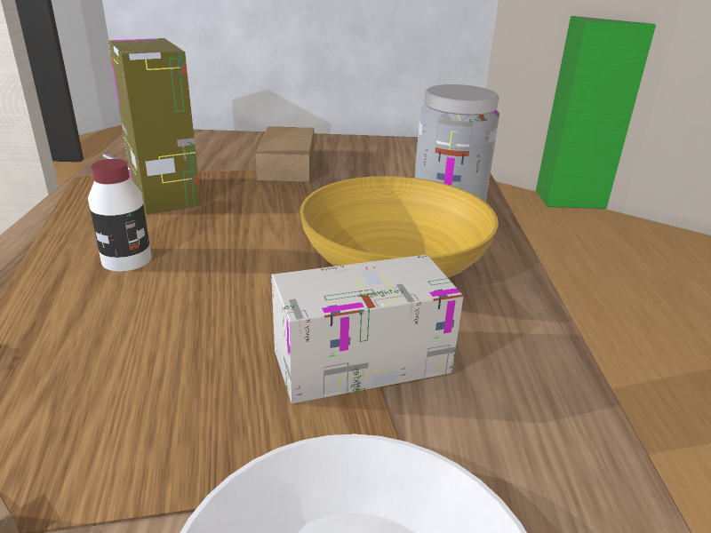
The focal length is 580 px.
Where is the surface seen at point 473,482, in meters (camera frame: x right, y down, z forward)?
(0.065, 0.120, 0.322)

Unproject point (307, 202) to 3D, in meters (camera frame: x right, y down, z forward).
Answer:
(-0.047, -0.064, 0.572)

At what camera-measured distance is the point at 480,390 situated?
1.392ft

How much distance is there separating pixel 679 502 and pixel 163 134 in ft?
4.663

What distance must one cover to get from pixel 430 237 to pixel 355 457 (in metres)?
0.318

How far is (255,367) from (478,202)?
11.32 inches

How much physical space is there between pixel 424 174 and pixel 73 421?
424 millimetres

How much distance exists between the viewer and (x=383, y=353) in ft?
1.327

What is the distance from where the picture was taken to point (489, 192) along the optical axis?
76.1cm

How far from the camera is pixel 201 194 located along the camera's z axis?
715 mm

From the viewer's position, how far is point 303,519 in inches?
12.59

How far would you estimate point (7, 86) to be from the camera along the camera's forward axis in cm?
154.2

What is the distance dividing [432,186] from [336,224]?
11.3cm

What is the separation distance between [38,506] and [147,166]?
1.310 ft

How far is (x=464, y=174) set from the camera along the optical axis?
62.6 centimetres

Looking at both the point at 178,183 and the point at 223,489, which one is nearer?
the point at 223,489

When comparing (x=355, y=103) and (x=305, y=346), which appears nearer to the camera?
(x=305, y=346)

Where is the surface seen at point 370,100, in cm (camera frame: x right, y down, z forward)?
(2.4, -26.7, 93.4)

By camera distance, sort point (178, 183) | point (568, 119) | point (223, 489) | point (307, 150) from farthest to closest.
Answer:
point (568, 119), point (307, 150), point (178, 183), point (223, 489)

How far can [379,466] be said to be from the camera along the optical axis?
0.339 metres

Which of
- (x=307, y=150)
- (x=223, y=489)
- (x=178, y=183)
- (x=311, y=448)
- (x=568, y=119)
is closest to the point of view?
(x=223, y=489)

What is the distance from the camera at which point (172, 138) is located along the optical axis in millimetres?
635

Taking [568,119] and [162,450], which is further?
[568,119]
